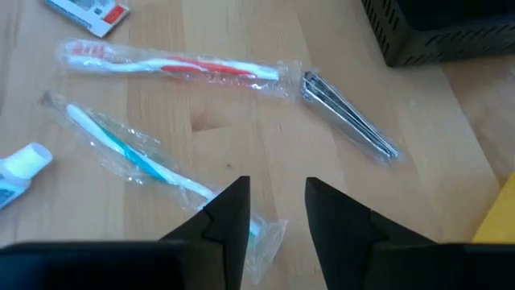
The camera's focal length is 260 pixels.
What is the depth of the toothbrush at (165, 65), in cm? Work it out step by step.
True size: about 15.7 cm
Opposite edges: (65, 60), (277, 71)
Apparent size = sqrt((277 - 65)^2 + (71 - 60)^2) = 212 px
Distance from the camera = focal length * true size / apparent size = 260 * 15.7 / 212 = 19.3 cm
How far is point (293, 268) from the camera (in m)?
0.147
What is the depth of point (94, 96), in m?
0.193
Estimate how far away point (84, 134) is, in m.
0.177
